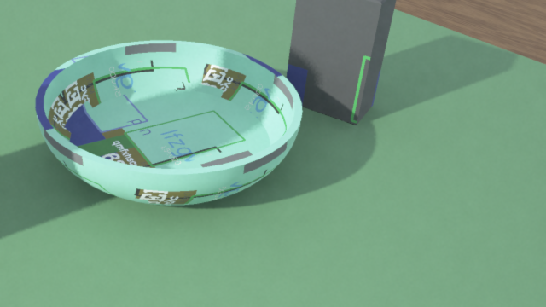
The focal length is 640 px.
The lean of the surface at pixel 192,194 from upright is 22°.
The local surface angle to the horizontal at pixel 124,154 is 0°.
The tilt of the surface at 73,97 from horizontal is 61°.
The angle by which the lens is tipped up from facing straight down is 56°.
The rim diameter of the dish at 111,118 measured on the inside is 107 mm.
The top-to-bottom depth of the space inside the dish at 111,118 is 21 mm.
